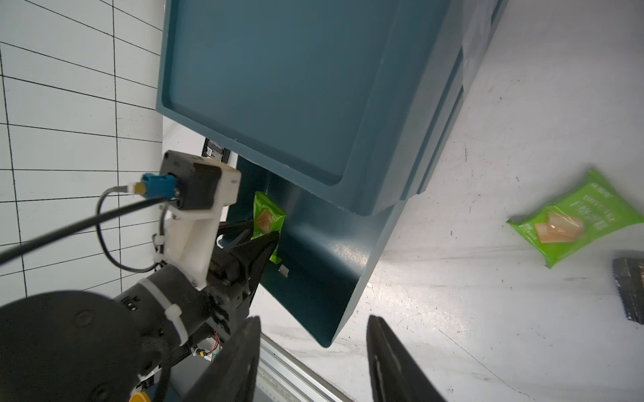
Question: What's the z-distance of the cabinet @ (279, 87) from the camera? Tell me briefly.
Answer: 11.2 cm or so.

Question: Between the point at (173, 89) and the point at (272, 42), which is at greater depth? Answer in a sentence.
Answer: That's the point at (173, 89).

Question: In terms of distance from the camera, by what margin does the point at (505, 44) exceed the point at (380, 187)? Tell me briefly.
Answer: Around 13.8 cm, I think.

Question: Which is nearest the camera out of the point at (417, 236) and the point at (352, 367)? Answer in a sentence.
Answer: It looks like the point at (417, 236) is nearer.

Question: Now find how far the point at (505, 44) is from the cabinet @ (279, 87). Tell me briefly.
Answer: roughly 26.2 cm

